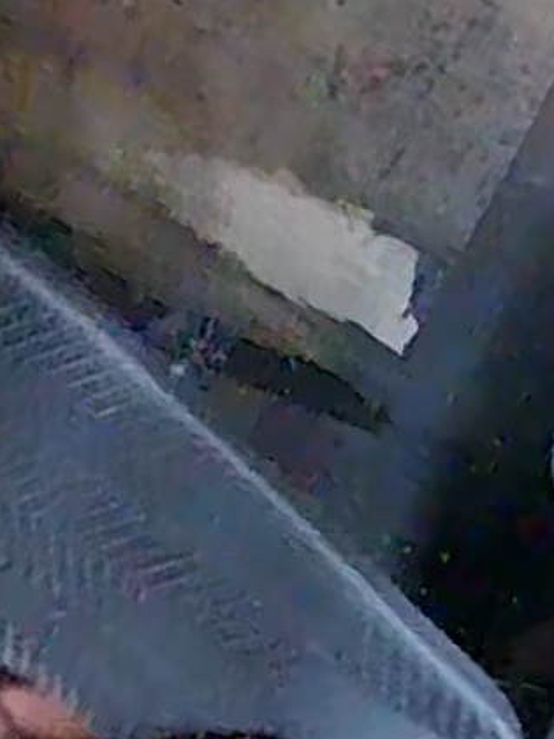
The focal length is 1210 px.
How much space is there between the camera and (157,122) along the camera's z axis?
1023 millimetres

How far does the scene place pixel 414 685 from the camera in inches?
12.26

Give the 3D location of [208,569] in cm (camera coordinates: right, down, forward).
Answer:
(-1.8, 5.2, 32.1)

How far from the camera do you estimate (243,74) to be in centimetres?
93.4

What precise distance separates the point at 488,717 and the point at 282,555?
0.218 feet

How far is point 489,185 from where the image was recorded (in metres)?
0.930

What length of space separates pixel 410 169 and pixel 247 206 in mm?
179

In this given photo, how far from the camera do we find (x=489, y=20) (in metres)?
0.768

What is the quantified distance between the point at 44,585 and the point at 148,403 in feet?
0.192

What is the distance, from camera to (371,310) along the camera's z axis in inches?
44.48

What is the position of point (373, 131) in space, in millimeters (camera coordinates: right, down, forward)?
(74, -185, 933)

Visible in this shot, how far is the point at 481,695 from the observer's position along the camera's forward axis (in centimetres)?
31.7

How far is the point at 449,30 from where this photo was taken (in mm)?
792

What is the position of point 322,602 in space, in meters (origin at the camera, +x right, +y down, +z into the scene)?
(0.011, 0.059, 0.314)

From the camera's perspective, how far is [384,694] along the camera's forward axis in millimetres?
313
